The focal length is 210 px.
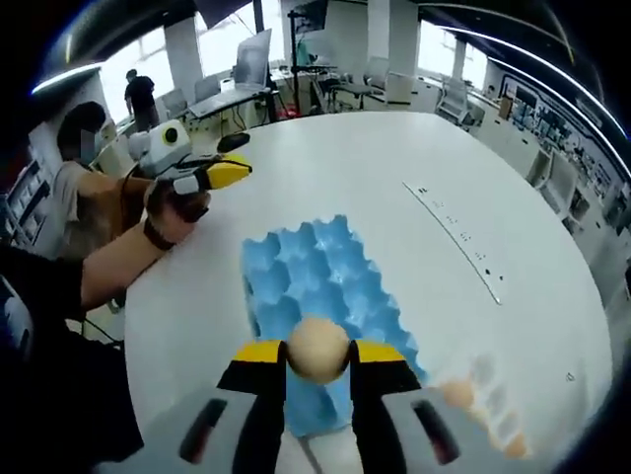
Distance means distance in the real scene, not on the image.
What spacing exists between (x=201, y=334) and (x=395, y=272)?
271 millimetres

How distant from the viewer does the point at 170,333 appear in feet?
0.70

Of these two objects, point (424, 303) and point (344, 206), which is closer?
point (424, 303)

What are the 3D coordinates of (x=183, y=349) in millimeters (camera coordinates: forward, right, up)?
(202, -174, -135)

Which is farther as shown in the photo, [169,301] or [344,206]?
[344,206]

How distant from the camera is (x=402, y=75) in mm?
2343

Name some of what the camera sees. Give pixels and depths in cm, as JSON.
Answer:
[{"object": "bench", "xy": [394, 168], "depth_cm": 42.7}, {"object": "empty blue egg tray", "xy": [306, 276], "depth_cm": 24.2}]

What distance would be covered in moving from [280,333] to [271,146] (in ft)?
1.55

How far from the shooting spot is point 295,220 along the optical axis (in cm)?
33.0

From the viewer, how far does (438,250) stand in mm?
288

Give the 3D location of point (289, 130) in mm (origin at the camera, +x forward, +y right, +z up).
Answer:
(565, -90, 349)

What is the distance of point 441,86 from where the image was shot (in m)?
1.87

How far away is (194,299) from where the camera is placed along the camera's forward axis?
245 mm

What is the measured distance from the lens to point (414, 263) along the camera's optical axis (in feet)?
0.91

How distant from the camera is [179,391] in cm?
16.5

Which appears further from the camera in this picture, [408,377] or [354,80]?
[354,80]

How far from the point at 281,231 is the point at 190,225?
0.15 metres

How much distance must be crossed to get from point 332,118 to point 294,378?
74.8cm
